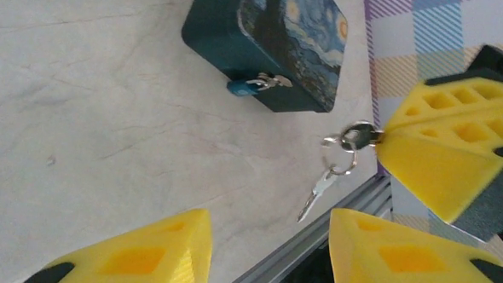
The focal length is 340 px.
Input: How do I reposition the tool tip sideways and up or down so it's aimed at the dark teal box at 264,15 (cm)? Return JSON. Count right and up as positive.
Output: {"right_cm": -0.3, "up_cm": 1.2}
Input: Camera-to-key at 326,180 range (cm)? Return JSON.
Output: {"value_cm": 49.2}
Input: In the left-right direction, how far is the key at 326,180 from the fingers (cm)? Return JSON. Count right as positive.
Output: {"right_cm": 8.7}
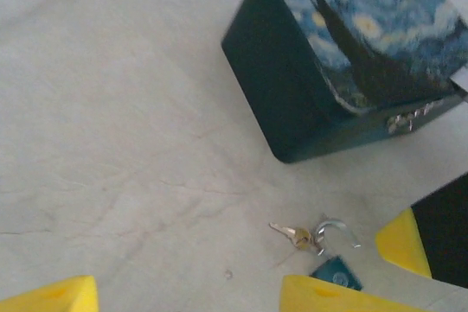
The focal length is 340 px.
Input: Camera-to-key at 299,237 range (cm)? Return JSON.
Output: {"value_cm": 22.8}
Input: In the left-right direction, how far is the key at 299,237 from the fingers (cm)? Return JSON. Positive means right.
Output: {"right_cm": 7.6}
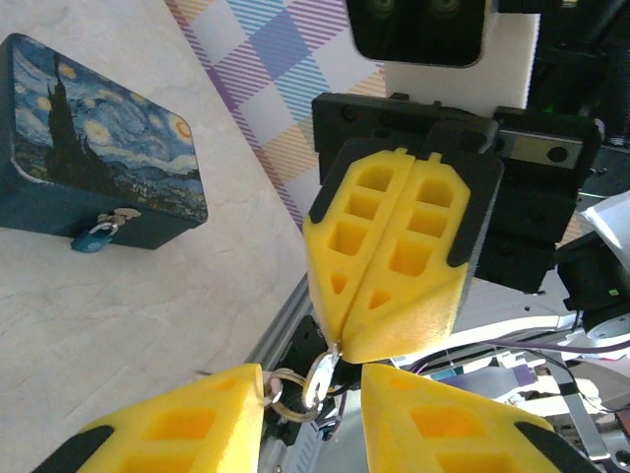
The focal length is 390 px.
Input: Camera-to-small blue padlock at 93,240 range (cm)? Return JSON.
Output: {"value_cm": 32.8}
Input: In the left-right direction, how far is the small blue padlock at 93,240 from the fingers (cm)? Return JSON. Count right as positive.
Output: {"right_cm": -18.5}
